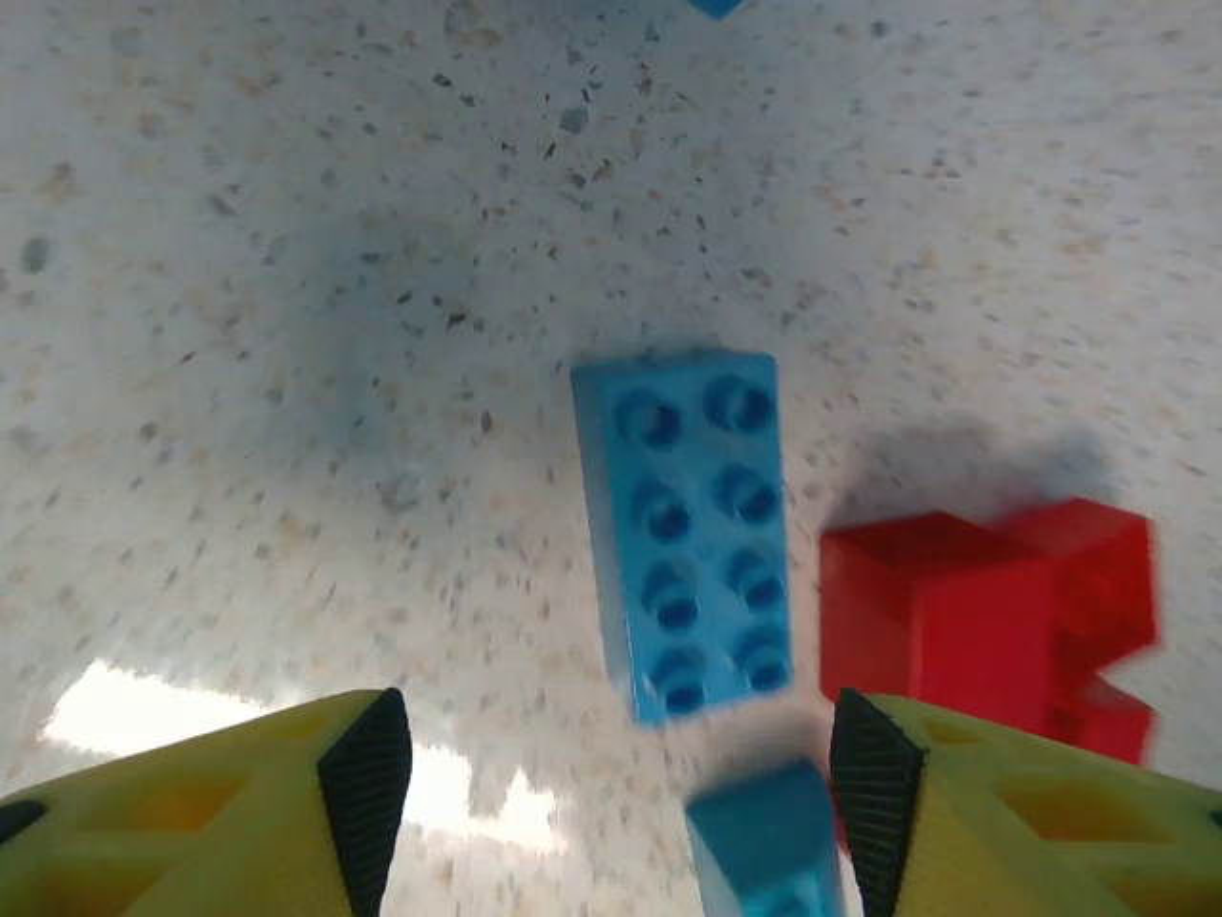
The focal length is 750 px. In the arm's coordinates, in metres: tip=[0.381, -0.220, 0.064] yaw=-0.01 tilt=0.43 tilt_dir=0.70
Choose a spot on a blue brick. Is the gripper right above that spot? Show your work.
Blue brick: pixel (688, 537)
Going straight down, the gripper lands at: (532, 587)
Error right in the picture ≈ 0.023 m
Error up in the picture ≈ 0.013 m
Picture right, in the arm's axes = (cos(yaw), sin(yaw)) = (cos(-0.01), sin(-0.01)) = (1.000, -0.010)
Picture up, in the arm's axes = (-sin(yaw), cos(yaw)) = (0.010, 1.000)
Move = error right × picture right + error up × picture up = 0.023 × (1.000, -0.010) + 0.013 × (0.010, 1.000) = (0.023, 0.013) m
New position = tip + move = (0.381, -0.220) + (0.023, 0.013) = (0.404, -0.207) m
Distance to move = √(0.023² + 0.013²) = 0.026 m
Lined up (within 0.02 m)? 0.026 ≥ 0.02, so no
